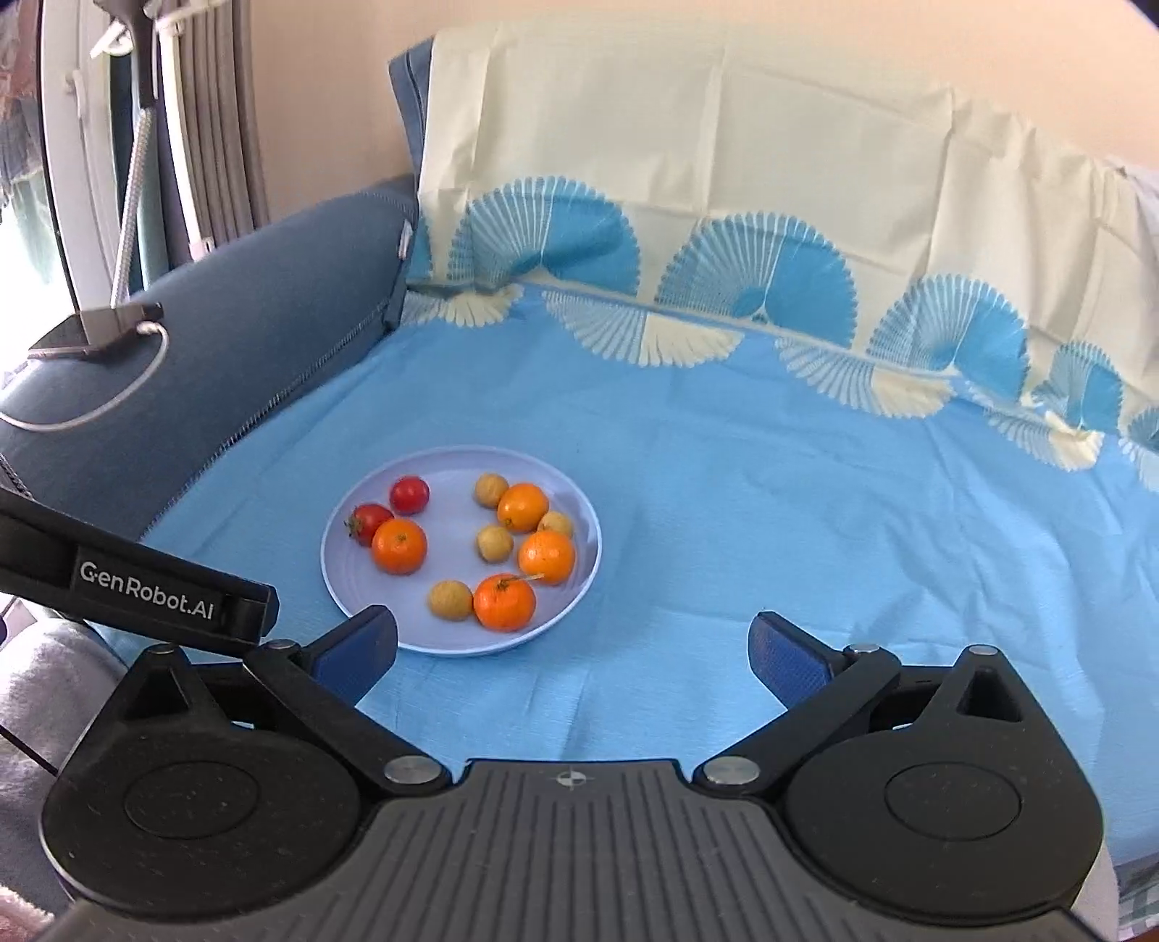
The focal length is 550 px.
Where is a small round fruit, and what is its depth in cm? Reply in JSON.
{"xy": [400, 541], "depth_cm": 34.8}
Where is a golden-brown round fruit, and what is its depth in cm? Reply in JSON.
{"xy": [448, 600], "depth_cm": 32.8}
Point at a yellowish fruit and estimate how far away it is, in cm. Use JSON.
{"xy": [492, 485], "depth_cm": 40.7}
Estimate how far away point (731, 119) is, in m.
0.544
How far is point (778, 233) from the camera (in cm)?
60.3
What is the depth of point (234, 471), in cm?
39.4
